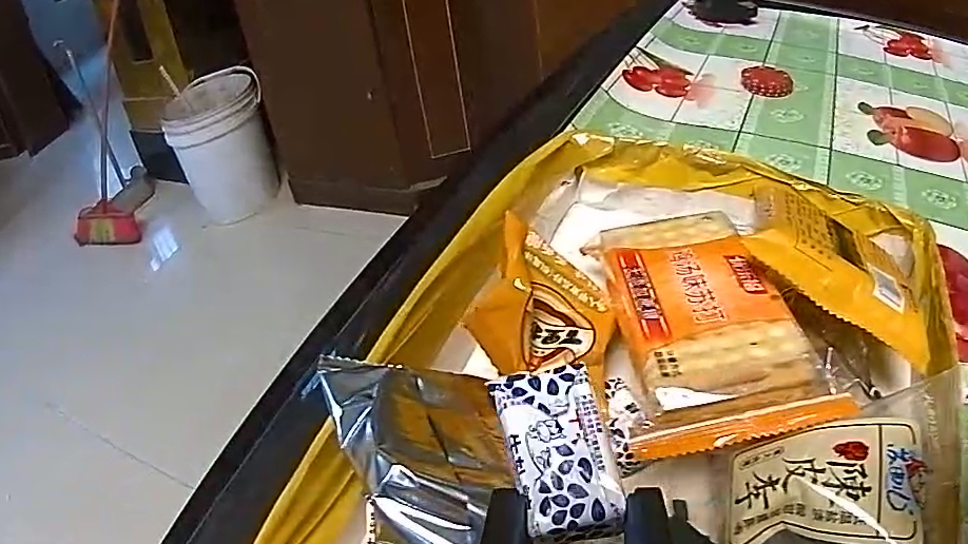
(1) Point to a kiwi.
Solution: I can't tell, because I don't see any kiwi.
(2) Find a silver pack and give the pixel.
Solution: (417, 461)
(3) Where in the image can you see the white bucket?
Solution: (221, 142)
